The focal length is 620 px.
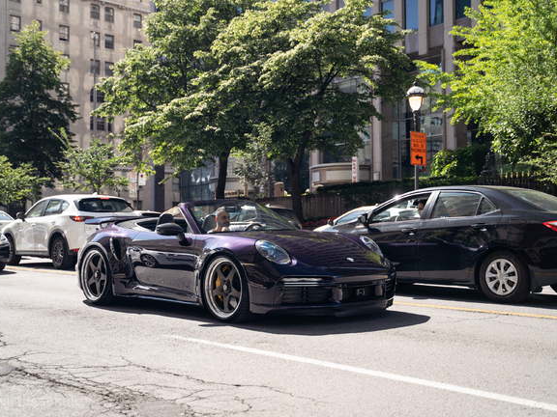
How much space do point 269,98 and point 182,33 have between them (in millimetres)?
5891

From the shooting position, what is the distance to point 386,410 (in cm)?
363

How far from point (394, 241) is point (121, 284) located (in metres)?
4.03

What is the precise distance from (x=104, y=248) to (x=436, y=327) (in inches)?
174

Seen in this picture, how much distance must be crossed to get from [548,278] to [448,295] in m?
1.86

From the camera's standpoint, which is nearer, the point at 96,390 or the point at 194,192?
the point at 96,390

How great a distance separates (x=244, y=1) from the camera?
2869 cm

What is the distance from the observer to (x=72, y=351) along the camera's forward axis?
546cm

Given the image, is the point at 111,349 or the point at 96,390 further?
the point at 111,349

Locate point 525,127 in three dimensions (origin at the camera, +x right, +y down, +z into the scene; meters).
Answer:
(7.65, -2.50, 19.07)

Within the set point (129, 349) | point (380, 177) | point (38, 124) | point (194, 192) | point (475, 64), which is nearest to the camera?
point (129, 349)

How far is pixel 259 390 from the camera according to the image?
4125 millimetres

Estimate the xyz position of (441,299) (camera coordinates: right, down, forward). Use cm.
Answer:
(232, 130, 876)

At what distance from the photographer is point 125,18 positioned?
76720 millimetres

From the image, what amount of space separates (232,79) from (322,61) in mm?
3491

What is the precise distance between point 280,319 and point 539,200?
3899 mm

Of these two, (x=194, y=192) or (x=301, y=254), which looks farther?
(x=194, y=192)

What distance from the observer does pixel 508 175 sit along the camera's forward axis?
68.7 feet

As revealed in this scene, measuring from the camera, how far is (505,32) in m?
21.3

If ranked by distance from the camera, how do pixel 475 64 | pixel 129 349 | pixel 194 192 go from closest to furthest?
pixel 129 349 → pixel 475 64 → pixel 194 192

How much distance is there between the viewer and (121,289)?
799cm

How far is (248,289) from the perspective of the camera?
6312 millimetres

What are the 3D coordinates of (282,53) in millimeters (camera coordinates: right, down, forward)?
(157, -5632, 22328)
